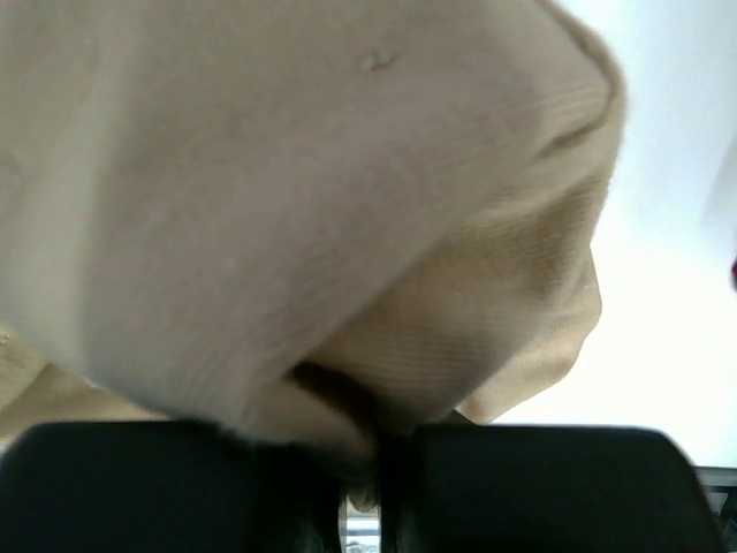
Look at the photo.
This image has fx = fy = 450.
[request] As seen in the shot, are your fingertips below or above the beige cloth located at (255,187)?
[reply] Below
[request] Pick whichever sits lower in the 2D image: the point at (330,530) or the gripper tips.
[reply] The point at (330,530)
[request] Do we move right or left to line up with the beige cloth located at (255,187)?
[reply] Left
